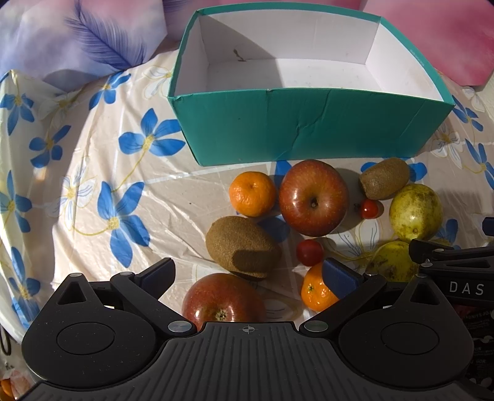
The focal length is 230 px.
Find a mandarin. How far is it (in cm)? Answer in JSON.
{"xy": [251, 194], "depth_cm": 20.8}
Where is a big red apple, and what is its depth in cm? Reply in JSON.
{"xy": [313, 196], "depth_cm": 18.6}
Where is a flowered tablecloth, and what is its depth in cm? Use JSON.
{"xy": [93, 191], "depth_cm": 25.8}
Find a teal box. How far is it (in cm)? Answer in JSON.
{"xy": [309, 129], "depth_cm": 19.9}
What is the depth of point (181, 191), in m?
0.249
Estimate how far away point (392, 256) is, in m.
0.160
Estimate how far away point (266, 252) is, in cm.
18.5
